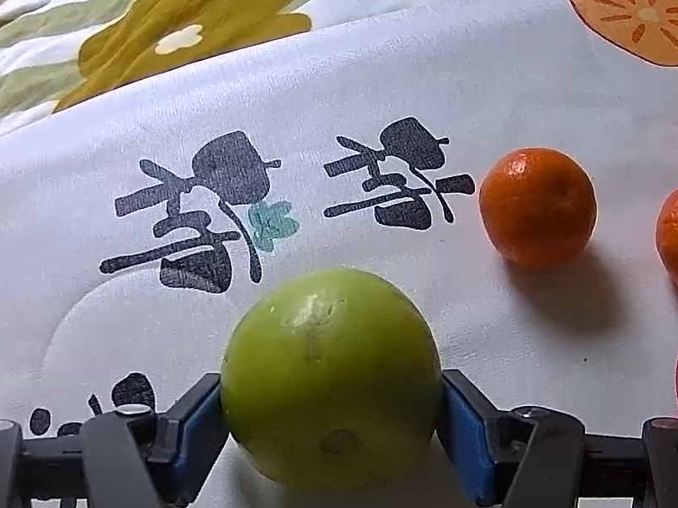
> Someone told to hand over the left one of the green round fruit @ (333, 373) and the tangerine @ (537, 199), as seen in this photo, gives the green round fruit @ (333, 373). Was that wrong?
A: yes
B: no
B
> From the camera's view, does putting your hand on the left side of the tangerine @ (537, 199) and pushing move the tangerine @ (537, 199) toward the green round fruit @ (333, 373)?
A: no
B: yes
A
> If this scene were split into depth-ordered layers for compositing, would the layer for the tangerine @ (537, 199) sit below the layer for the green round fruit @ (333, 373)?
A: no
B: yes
B
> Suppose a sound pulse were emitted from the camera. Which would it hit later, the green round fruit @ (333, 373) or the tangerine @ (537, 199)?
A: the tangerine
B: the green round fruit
A
